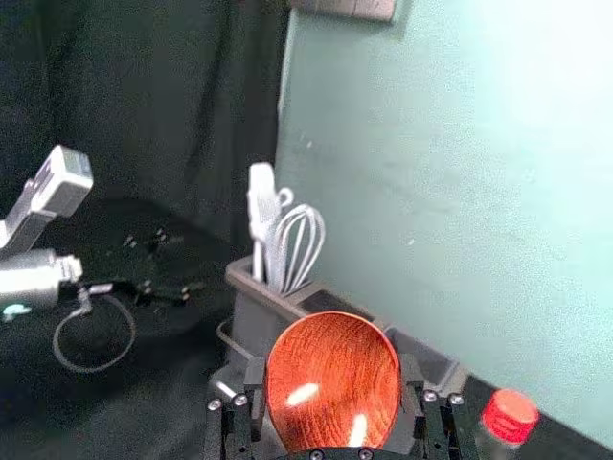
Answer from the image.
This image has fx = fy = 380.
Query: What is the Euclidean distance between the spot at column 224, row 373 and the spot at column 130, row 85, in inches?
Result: 24.1 in
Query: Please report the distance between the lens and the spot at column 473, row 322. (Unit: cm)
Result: 82.0 cm
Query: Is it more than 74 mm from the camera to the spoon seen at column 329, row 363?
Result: yes
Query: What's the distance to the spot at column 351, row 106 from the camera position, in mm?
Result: 853 mm
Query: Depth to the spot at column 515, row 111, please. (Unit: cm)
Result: 68.4 cm
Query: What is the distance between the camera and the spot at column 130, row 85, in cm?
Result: 75.2 cm
